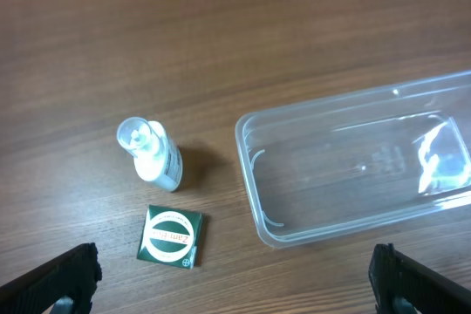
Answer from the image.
Increasing the gripper's distance from the green Zam-Buk box at column 172, row 225 requires a lateral move to the right.
The position of the green Zam-Buk box at column 172, row 225, relative to the white bottle at column 143, row 139 in the camera's left/right, up/down and forward/back directions, is 0.5 cm to the right, 9.4 cm down and 8.7 cm forward.
